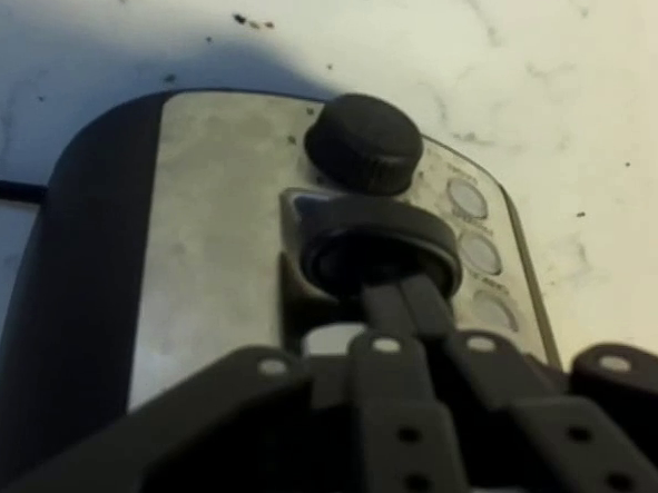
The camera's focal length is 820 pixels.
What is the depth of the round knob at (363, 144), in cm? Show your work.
True size ≈ 2.9 cm
Edge pixels: (310, 127), (418, 163)
Apparent size = sqrt((418 - 310)^2 + (163 - 127)^2) = 114 px
Distance from the camera = focal length * true size / apparent size = 820 * 2.9 / 114 = 20.9 cm
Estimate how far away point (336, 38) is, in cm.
22.8
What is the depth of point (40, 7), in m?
0.22
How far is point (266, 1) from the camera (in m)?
0.22
